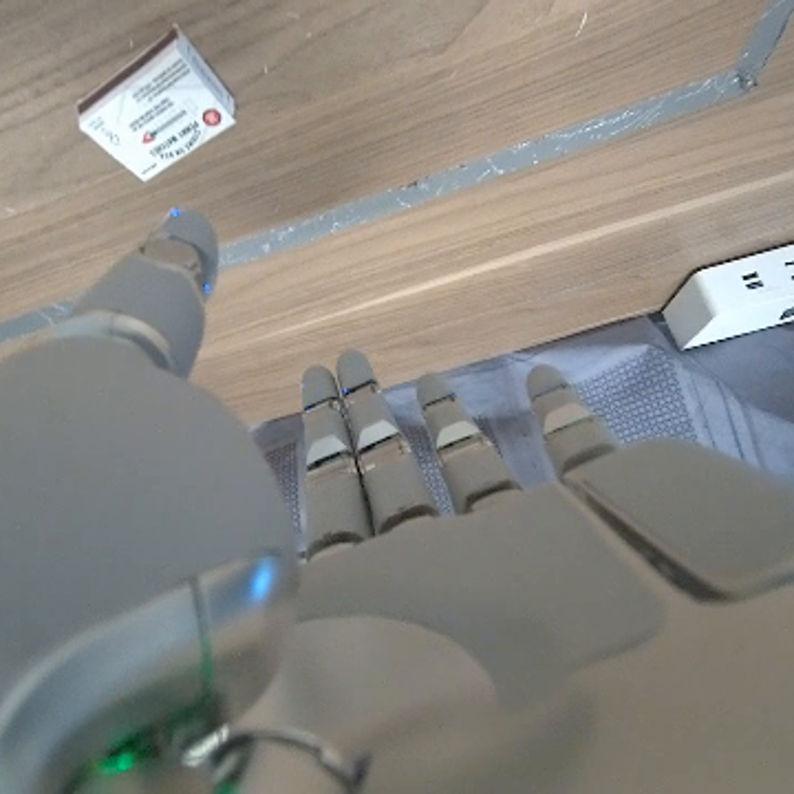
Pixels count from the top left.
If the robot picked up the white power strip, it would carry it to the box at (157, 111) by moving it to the left in the frame.
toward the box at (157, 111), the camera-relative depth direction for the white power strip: closer
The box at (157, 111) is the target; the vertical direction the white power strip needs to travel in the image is up.
